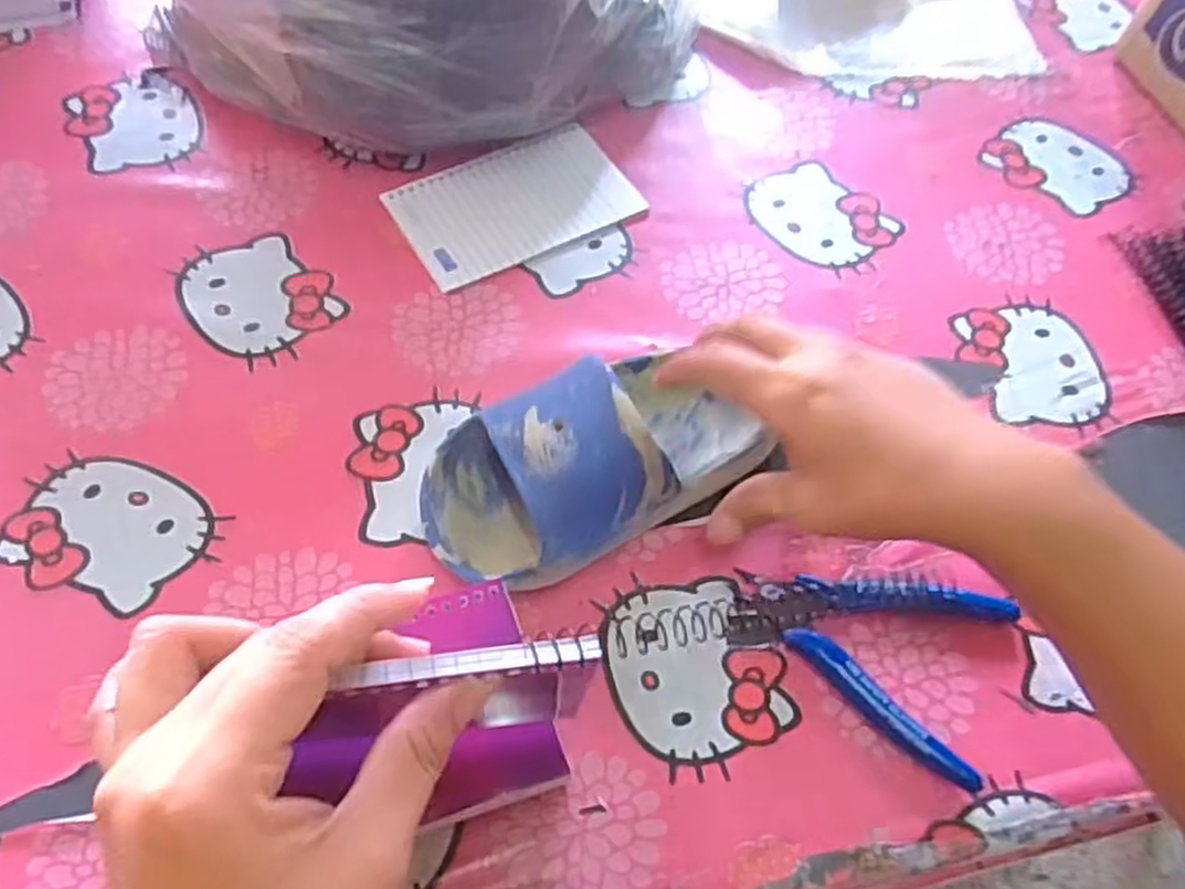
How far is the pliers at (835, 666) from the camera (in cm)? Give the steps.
Edge pixels: (736, 595), (984, 791)
Real size across the view: about 13.5 cm
Apparent size = sqrt((984 - 736)^2 + (791 - 595)^2) = 316 px
Focal length: about 870 px
Distance from the camera = focal length * real size / apparent size = 870 * 13.5 / 316 = 37.2 cm
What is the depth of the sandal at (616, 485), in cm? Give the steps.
Edge pixels: (433, 555), (725, 401)
Real size across the view: about 14.5 cm
Apparent size = sqrt((725 - 433)^2 + (555 - 401)^2) = 330 px
Distance from the camera = focal length * real size / apparent size = 870 * 14.5 / 330 = 38.2 cm
